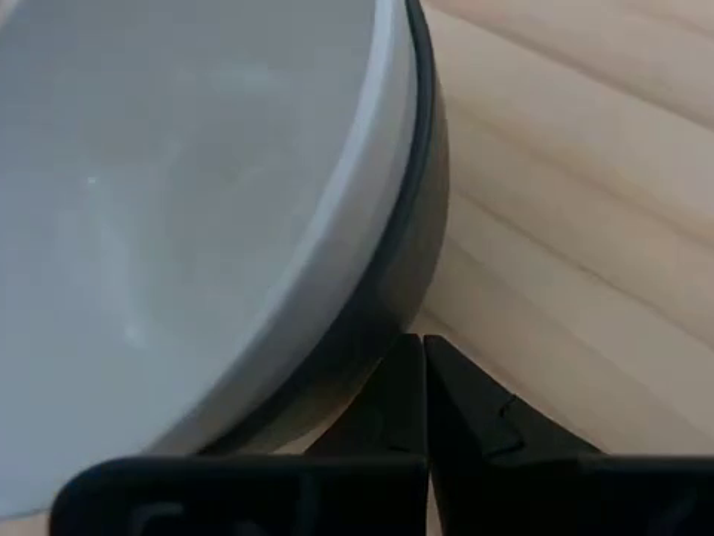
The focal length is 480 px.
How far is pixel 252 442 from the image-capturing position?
8.7cm

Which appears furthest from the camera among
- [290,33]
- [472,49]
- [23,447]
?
[472,49]

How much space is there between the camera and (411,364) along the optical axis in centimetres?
8.7

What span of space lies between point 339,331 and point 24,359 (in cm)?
10.5

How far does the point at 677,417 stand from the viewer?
0.380 feet

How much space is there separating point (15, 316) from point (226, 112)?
87 millimetres

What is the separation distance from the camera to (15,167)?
154 mm

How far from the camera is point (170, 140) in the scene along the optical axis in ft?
0.540

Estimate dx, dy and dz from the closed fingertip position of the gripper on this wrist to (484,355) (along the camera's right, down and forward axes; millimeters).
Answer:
(22, 7, 36)

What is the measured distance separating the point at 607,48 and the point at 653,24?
0.016 m

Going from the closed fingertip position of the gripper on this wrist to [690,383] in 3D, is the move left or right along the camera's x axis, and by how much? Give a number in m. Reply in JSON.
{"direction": "right", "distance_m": 0.068}

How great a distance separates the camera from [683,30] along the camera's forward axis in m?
0.151

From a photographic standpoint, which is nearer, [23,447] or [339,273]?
[339,273]

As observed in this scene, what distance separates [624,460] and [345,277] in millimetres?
52

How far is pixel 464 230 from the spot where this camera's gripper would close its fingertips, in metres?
0.065

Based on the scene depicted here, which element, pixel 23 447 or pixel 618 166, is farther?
pixel 618 166

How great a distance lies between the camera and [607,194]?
144 mm

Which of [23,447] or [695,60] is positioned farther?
[695,60]

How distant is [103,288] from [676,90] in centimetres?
19.2

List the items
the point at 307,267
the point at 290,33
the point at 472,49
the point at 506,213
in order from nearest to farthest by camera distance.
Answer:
the point at 307,267, the point at 290,33, the point at 506,213, the point at 472,49

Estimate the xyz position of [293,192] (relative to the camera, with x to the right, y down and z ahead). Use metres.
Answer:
(-0.019, -0.023, 0.151)

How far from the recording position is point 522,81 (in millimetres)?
172

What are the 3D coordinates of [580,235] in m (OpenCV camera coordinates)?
(0.068, -0.010, 0.143)

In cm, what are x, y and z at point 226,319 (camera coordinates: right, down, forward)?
(-3.9, 1.6, 14.8)

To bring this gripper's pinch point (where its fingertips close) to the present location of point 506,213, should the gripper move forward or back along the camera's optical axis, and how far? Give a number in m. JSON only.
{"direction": "forward", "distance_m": 0.049}

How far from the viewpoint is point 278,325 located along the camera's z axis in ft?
0.241

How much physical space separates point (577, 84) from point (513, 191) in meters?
0.044
